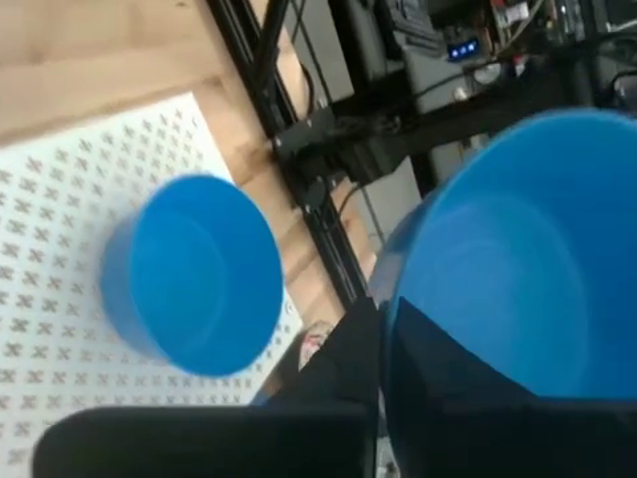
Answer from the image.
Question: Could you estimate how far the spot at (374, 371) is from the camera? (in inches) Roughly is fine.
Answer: About 3 inches.

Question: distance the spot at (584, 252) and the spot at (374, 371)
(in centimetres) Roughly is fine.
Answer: approx 12 centimetres

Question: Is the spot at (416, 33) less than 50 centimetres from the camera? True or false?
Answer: false

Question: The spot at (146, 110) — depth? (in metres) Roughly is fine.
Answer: I'd say 0.29 metres.

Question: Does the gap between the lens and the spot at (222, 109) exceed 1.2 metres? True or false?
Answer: false

